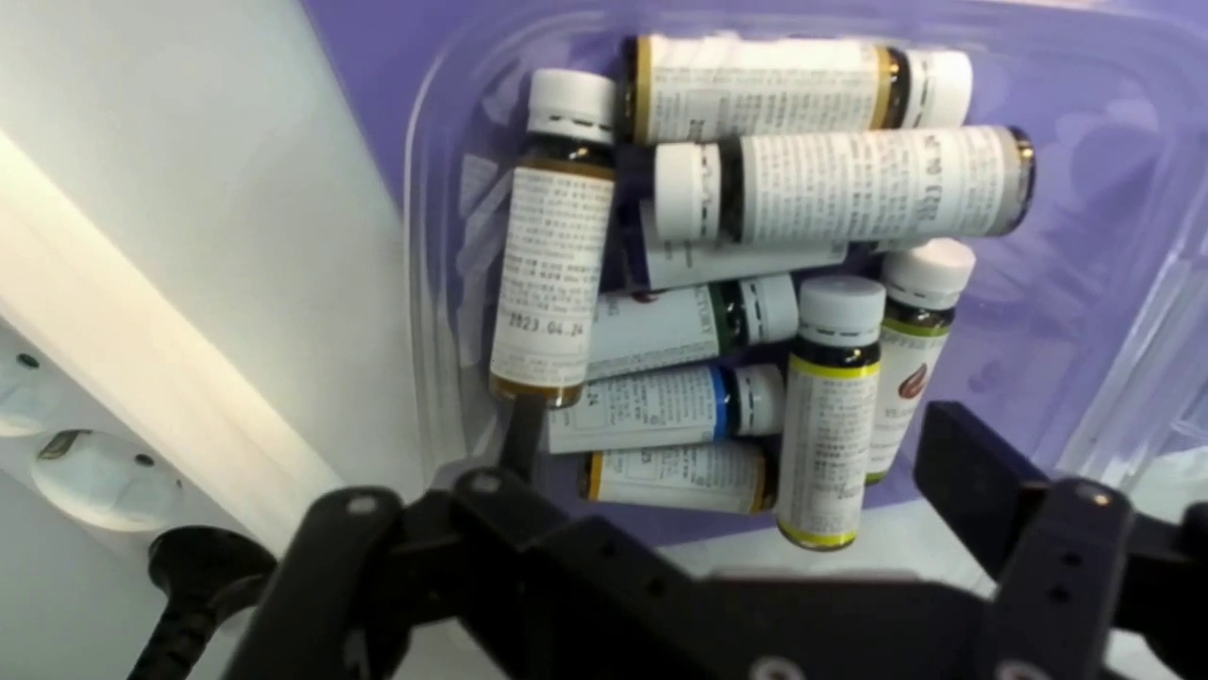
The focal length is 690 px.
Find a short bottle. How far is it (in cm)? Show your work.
Pixel: (882, 185)
Endpoints: (655, 195), (1034, 179)
Span in the image = √((1034 − 655)² + (195 − 179)²) = 379 px
Physical span ≈ 7.6 cm
Distance = focal length × physical span ÷ span in the image = 690 × 7.6 ÷ 379 = 13.8 cm
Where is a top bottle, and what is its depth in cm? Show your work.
Pixel: (719, 86)
Endpoints: (623, 89), (971, 89)
Span in the image = 971 − 623 = 348 px
Physical span ≈ 7.5 cm
Distance = focal length × physical span ÷ span in the image = 690 × 7.5 ÷ 348 = 14.9 cm
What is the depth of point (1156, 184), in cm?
18.8
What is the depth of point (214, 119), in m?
0.175
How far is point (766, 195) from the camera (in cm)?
14.2
